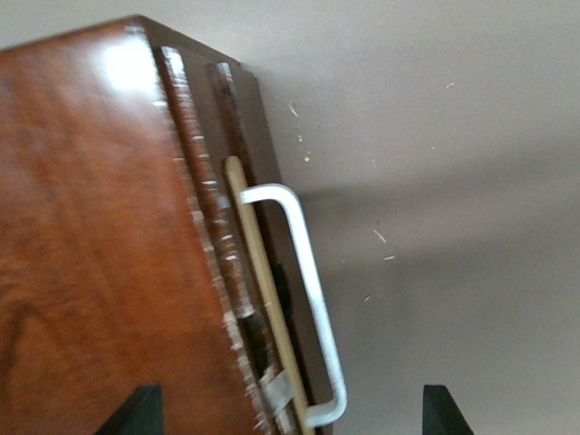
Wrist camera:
Please say distance from gripper finger tip until the white handle @ 321,414.
Roughly 13.1 centimeters

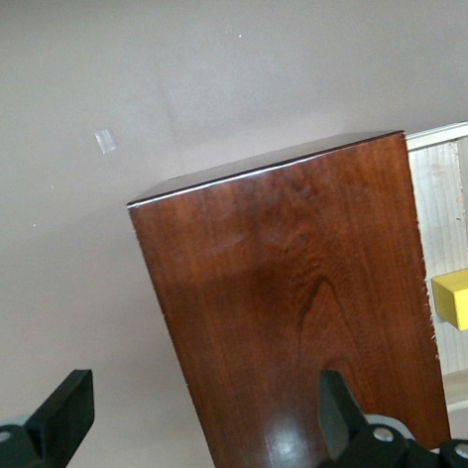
Please say distance from gripper finger tip until the yellow block @ 464,293.
Roughly 37.1 centimeters

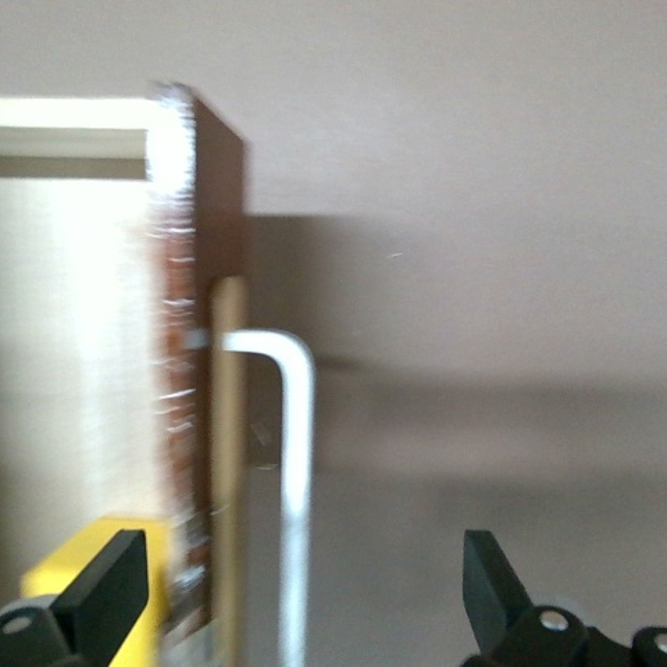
Please say distance from gripper finger tip until the yellow block @ 50,577.
Roughly 10.3 centimeters

